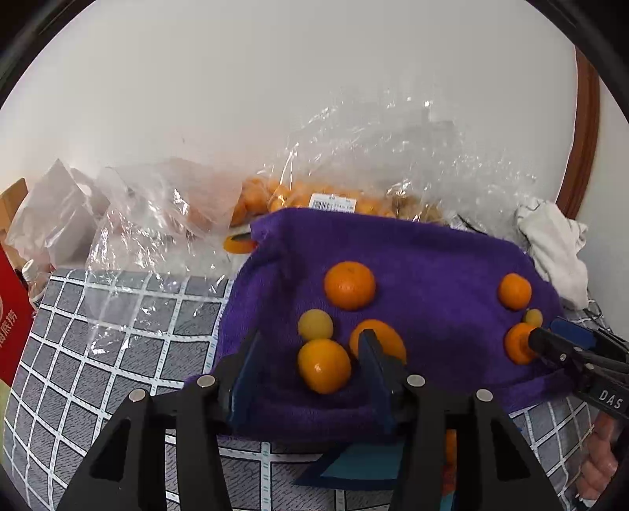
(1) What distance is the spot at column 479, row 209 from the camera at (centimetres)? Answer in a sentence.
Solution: Seen from the camera, the spot at column 479, row 209 lies at a depth of 31.9cm.
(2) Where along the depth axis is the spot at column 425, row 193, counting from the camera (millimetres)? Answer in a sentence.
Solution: The range from the camera to the spot at column 425, row 193 is 302mm.
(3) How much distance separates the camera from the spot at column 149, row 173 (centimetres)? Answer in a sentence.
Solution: The spot at column 149, row 173 is at a depth of 21.6cm.
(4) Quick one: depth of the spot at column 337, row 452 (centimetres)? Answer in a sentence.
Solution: The distance between the lens and the spot at column 337, row 452 is 11.4cm.
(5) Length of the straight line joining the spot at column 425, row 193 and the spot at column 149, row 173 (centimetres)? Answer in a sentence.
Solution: The straight-line distance between the spot at column 425, row 193 and the spot at column 149, row 173 is 35.7cm.
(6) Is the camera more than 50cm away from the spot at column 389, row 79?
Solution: No
